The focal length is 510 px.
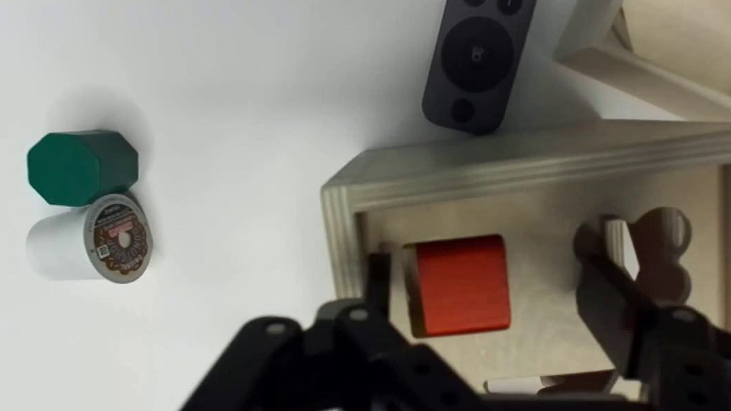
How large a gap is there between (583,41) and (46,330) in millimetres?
359

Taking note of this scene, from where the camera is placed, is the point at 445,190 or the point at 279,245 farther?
the point at 279,245

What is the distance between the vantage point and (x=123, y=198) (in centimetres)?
29.7

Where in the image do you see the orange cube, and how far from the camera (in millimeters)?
[464,286], 165 millimeters

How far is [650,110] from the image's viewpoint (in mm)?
281

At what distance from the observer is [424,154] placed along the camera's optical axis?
0.728 feet

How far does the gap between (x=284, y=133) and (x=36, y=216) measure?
16.3 cm

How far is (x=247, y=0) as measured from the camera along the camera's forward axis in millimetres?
288

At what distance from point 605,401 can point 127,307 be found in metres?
0.307

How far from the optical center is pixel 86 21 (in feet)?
0.974

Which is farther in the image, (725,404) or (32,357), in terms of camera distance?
(32,357)

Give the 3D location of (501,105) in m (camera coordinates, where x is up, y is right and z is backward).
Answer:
(0.055, 0.075, -0.281)

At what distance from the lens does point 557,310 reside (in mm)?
175

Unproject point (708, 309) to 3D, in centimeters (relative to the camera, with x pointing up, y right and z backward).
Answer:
(-3.6, 11.8, -16.9)

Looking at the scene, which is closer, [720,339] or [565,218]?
[720,339]

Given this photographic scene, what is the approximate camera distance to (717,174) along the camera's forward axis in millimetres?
161

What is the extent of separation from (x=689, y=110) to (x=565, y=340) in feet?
0.523

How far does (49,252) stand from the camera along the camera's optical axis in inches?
10.79

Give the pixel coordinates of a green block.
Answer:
[83, 167]
